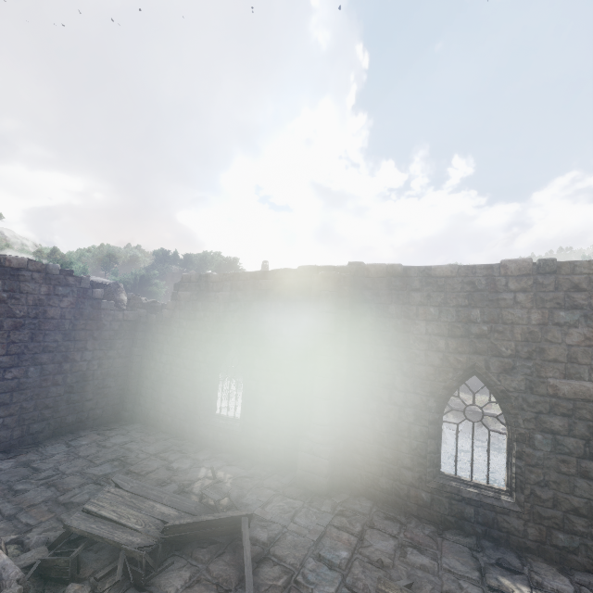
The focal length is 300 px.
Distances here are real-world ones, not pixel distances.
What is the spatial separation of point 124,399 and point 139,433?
208 centimetres

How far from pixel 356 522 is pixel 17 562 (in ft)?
23.2

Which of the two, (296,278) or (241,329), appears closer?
(296,278)

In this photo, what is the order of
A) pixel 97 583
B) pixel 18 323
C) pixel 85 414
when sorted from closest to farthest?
1. pixel 97 583
2. pixel 18 323
3. pixel 85 414

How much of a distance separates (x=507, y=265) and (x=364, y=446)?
6.41 m

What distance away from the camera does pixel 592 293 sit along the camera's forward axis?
688cm

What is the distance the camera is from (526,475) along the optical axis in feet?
23.1

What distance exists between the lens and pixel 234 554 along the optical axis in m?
6.27

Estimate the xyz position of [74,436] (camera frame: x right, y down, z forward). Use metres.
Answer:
(-8.56, 5.41, 11.44)

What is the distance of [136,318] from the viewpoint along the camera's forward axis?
45.6 ft

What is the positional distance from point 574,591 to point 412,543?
301 centimetres

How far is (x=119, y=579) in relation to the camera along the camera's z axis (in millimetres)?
5277

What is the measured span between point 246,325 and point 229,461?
4795 mm

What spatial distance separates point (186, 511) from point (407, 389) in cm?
642

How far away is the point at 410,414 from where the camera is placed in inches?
330

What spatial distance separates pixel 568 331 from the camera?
23.0 feet

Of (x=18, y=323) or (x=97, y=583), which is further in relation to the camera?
(x=18, y=323)

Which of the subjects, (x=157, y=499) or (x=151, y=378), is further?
(x=151, y=378)

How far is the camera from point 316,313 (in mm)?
9648

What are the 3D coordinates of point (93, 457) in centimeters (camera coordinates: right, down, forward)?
(-695, 549, 1012)

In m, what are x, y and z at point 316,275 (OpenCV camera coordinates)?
(0.66, -0.69, 9.77)

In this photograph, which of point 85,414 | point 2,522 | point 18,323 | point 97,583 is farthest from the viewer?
point 85,414

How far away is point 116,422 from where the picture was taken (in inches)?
515
